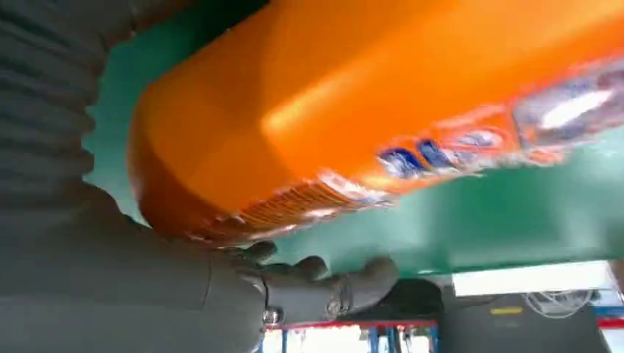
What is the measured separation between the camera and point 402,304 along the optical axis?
0.782 metres

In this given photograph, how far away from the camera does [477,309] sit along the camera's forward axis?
2.730 feet

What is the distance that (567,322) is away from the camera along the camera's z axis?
717 millimetres

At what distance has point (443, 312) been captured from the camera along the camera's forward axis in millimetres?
852

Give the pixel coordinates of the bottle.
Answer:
[353, 104]

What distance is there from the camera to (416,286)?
80.6cm

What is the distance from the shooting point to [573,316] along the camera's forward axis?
718 mm

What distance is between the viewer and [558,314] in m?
0.734
